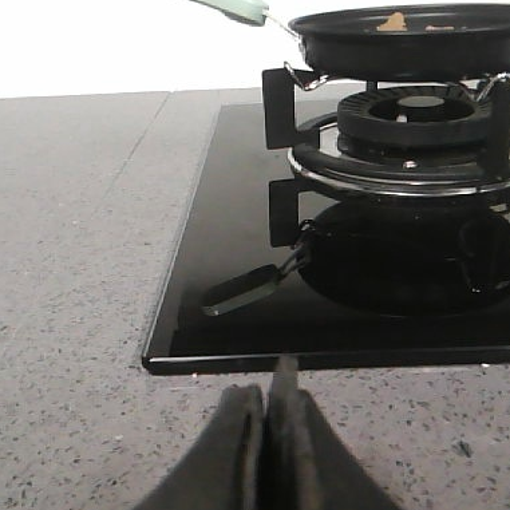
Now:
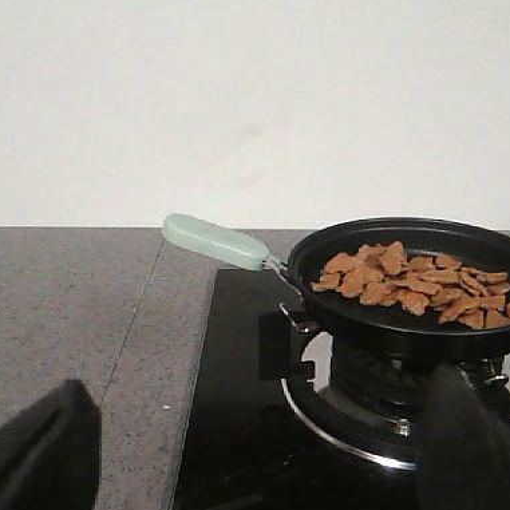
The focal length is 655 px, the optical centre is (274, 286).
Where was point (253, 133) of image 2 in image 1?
out of view
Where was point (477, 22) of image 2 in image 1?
out of view
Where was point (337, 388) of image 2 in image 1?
[344, 154]
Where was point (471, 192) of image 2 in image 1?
hidden
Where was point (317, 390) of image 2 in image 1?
[325, 153]
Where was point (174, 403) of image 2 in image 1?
[185, 182]
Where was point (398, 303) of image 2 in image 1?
hidden
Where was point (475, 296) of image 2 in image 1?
hidden
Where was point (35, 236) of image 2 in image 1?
[39, 101]
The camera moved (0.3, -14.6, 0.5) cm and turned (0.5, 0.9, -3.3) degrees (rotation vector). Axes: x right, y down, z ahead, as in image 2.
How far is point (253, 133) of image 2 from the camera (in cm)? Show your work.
In image 1: out of view, so can't triangulate
Depth by eye ~ 64.4 cm
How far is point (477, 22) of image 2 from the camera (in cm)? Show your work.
In image 1: out of view, so can't triangulate
Depth by eye ~ 59.2 cm
